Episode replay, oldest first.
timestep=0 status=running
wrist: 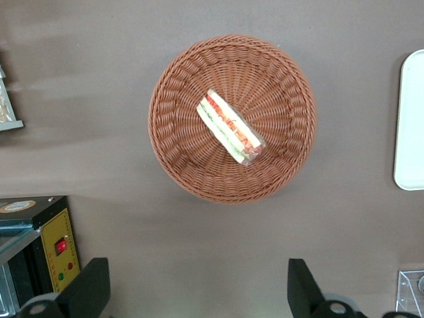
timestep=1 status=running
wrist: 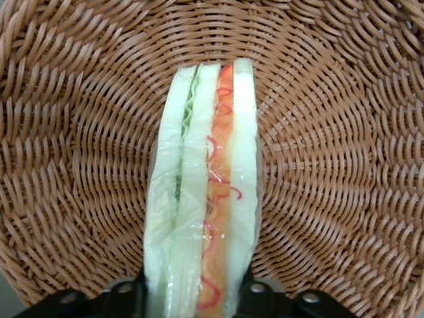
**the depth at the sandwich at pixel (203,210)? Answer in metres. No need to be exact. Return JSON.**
{"result_m": 0.13}

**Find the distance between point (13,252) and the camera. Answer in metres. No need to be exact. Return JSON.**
{"result_m": 0.19}

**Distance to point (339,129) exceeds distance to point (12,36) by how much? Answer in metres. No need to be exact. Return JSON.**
{"result_m": 0.04}

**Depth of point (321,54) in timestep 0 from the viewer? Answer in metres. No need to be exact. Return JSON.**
{"result_m": 0.55}

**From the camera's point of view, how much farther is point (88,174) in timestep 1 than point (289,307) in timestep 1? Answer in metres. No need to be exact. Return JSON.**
{"result_m": 0.11}

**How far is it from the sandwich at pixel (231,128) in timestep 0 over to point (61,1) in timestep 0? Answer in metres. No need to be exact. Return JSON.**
{"result_m": 0.38}

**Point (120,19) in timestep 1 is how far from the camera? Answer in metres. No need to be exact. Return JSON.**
{"result_m": 0.19}

